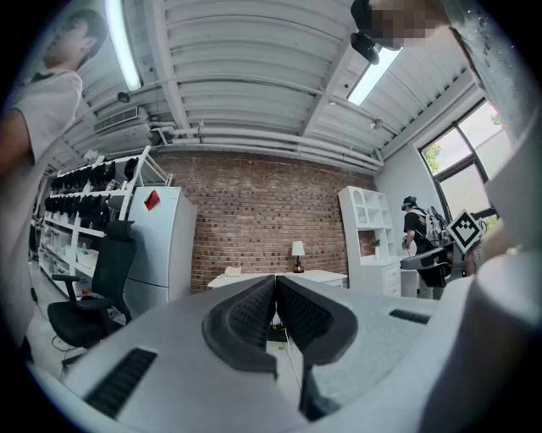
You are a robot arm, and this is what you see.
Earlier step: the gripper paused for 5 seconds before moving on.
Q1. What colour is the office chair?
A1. Black

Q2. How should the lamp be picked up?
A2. Gently, by its base

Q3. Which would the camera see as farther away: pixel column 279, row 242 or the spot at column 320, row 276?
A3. pixel column 279, row 242

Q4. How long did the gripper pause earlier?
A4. 5 seconds

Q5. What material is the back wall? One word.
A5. Brick

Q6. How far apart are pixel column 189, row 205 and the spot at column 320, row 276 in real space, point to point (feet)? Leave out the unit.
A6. 5.0

